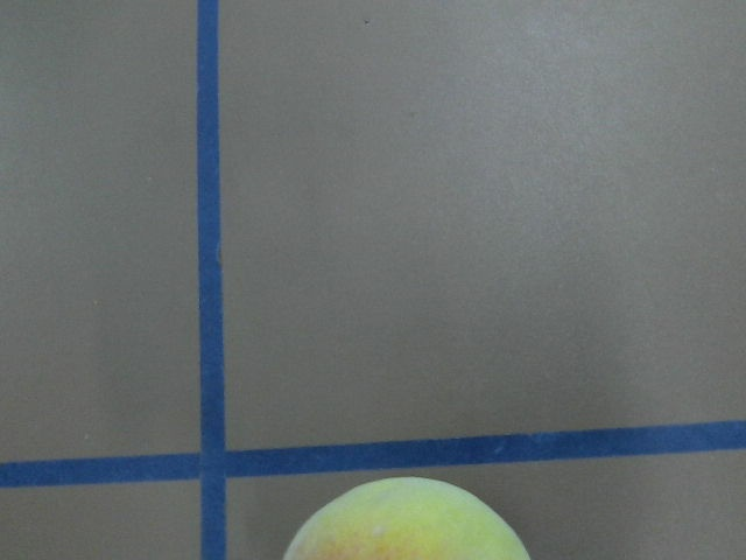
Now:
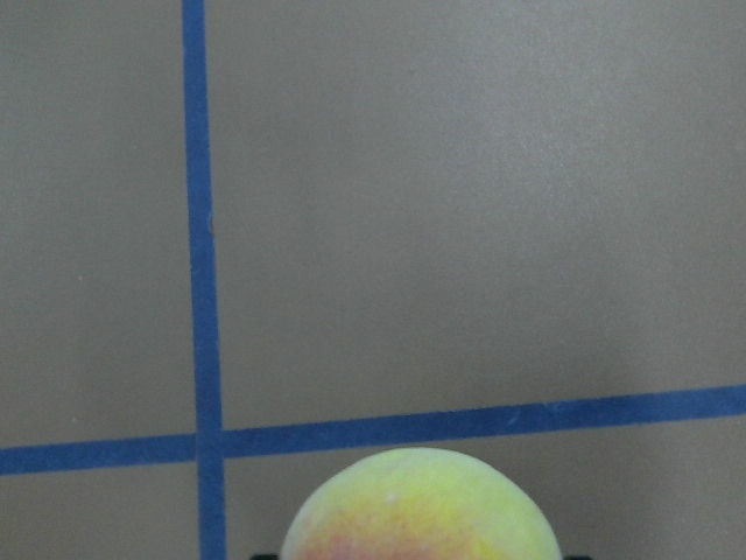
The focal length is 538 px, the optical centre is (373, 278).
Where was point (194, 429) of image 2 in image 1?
[198, 449]
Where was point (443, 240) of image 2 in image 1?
[437, 276]
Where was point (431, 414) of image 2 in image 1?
[422, 442]
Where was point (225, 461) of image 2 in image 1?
[227, 480]
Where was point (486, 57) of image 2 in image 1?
[483, 102]
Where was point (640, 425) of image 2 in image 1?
[618, 458]
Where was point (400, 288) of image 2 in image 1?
[396, 321]
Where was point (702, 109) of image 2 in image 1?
[686, 157]
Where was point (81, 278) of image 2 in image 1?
[95, 302]
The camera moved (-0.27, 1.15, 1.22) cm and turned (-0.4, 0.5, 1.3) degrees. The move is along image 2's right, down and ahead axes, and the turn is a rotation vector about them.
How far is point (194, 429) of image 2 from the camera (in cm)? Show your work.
Same point in image 1: (198, 449)
Lens distortion: small
Corrected for the turn = (198, 449) rotated by (0.4, -0.5, -1.3) degrees = (197, 449)
Shift in y = 449 - 429 = 20 px
Pixels from centre = 449 - 278 = 171 px
Depth = (focal length × move down - pixels from centre × move ahead) / shift = (538 × 1.15 - 171 × 1.22) / 20 = (618.7 - 208.62) / 20 = 410.08 / 20 = 20.5 cm
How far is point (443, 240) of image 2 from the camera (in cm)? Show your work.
Same point in image 1: (437, 276)
Lens distortion: small
Corrected for the turn = (437, 276) rotated by (0.4, -0.5, -1.3) degrees = (432, 271)
Shift in y = 271 - 240 = 31 px
Pixels from centre = 271 - 278 = -7 px
Depth = (focal length × move down - pixels from centre × move ahead) / shift = (538 × 1.15 - (-7) × 1.22) / 31 = (618.7 - (-8.54)) / 31 = 627.24 / 31 = 20.2 cm
